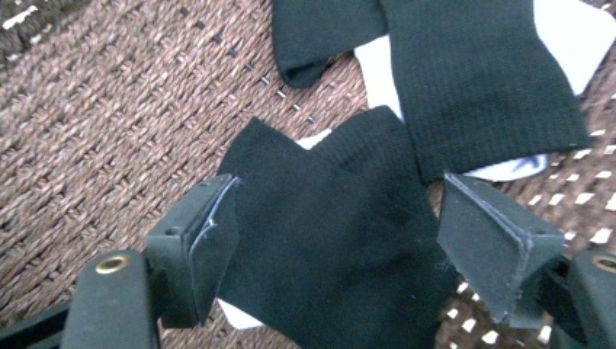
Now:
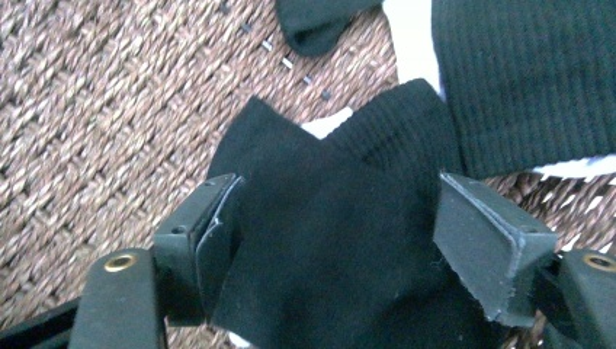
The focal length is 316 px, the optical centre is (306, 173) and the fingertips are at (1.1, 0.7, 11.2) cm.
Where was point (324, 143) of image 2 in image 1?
[309, 153]
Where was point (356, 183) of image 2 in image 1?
[334, 184]
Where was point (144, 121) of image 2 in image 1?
[165, 137]
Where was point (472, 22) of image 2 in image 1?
[419, 64]
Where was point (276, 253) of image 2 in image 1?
[269, 242]
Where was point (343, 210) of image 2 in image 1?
[324, 205]
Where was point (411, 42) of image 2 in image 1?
[378, 79]
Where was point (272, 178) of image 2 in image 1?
[266, 179]
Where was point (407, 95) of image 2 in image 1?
[374, 117]
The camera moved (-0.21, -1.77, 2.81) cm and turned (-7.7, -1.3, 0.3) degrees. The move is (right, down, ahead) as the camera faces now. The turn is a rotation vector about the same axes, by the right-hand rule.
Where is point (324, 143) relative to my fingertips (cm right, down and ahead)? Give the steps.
In image 1: (309, 153)
Lens distortion: small
Without the rotation = (309, 153) rotated by (7.7, 1.3, -0.3) degrees = (316, 110)
Parallax in y = 110 − 143 = -33 px
Pixels from centre = 110 − 173 = -63 px
Depth = (focal length × move down − pixels from centre × move ahead) ÷ parallax = (316 × (-1.77) − (-63) × 2.81) ÷ (-33) = (-559.32 − (-177.03)) ÷ (-33) = -382.29 ÷ (-33) = 11.6 cm
Right of the camera = (x − centre x) × depth ÷ focal length = (324 − 306) × 11.6 ÷ 316 = 0.7 cm
Down from the camera = (y − centre y) × depth ÷ focal length = (143 − 173) × 11.6 ÷ 316 = -1.1 cm
Offset = (right, down, depth) − fingertips = (0.7, -1.1, 11.6) − (1.1, 0.7, 11.2) = (-0.4, -1.8, 0.4) cm
Would closing now pinch that exact spot? maybe
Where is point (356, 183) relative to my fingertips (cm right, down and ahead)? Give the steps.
In image 1: (334, 184)
Lens distortion: small
Without the rotation = (334, 184) rotated by (7.7, 1.3, -0.3) degrees = (341, 141)
Parallax in y = 141 − 183 = -42 px
Pixels from centre = 141 − 173 = -32 px
Depth = (focal length × move down − pixels from centre × move ahead) ÷ parallax = (316 × (-1.77) − (-32) × 2.81) ÷ (-42) = (-559.32 − (-89.92)) ÷ (-42) = -469.4 ÷ (-42) = 11.2 cm
Right of the camera = (x − centre x) × depth ÷ focal length = (356 − 306) × 11.2 ÷ 316 = 1.8 cm
Down from the camera = (y − centre y) × depth ÷ focal length = (183 − 173) × 11.2 ÷ 316 = 0.4 cm
Offset = (right, down, depth) − fingertips = (1.8, 0.4, 11.2) − (1.1, 0.7, 11.2) = (0.7, -0.3, 0.0) cm
Would closing now pinch that exact spot? yes
